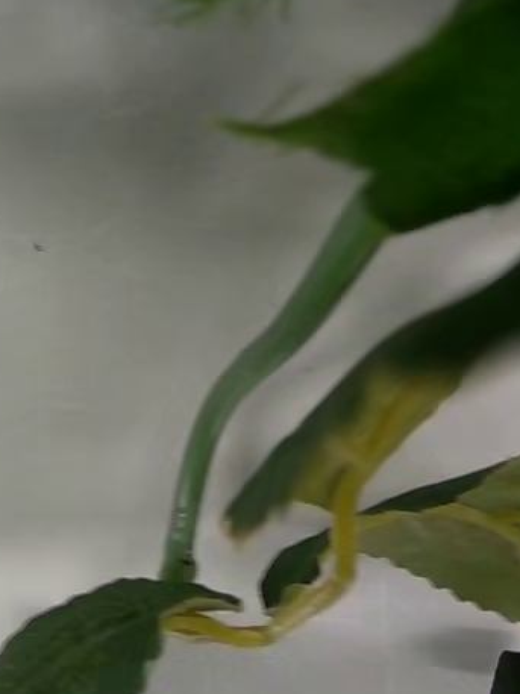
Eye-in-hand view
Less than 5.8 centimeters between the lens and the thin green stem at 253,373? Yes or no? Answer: no
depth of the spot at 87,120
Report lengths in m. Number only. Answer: 0.079
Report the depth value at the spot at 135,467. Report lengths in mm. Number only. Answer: 98
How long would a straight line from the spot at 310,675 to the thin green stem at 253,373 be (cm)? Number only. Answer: 6.4
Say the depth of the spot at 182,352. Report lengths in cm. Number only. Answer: 9.0
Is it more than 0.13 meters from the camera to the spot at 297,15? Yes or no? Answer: no
